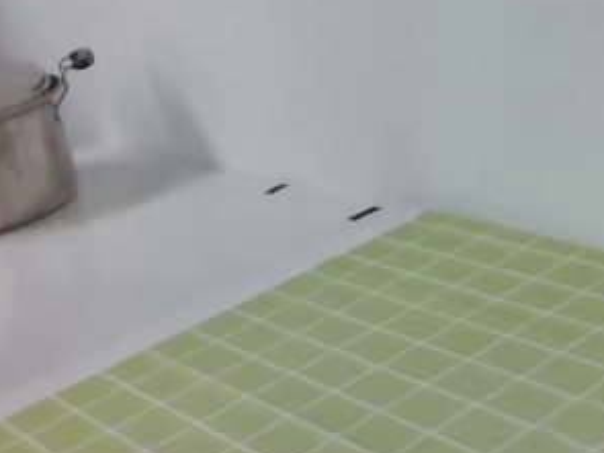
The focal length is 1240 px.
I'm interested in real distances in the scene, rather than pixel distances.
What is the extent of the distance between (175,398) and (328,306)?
157mm

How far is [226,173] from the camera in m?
1.322

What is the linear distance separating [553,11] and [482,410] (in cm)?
31.1

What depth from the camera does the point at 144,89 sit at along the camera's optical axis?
1418 mm

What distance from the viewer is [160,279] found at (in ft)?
3.506

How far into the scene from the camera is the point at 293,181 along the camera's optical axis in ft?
4.079

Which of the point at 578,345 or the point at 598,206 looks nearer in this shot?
the point at 578,345

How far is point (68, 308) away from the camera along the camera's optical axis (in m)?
1.044

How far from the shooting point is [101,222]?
124.3cm

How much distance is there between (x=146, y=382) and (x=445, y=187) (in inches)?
13.09

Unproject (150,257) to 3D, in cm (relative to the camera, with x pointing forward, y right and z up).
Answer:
(112.4, -13.6, -2.8)

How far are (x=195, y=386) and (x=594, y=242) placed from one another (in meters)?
0.326

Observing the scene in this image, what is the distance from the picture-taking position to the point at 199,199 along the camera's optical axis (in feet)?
4.112

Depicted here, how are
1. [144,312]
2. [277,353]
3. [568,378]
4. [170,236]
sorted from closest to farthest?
[568,378] < [277,353] < [144,312] < [170,236]

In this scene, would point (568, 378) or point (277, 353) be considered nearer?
point (568, 378)

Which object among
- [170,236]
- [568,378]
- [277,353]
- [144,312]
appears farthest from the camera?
[170,236]

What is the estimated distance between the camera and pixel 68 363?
3.070ft

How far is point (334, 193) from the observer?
3.922 ft

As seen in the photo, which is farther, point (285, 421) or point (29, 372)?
point (29, 372)

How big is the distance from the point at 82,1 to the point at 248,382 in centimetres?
74.8

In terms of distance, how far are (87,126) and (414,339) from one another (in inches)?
32.07

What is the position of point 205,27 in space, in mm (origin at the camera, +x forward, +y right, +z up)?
(1273, -98, 202)

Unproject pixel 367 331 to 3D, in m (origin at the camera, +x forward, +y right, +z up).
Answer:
(0.882, 0.047, -0.074)
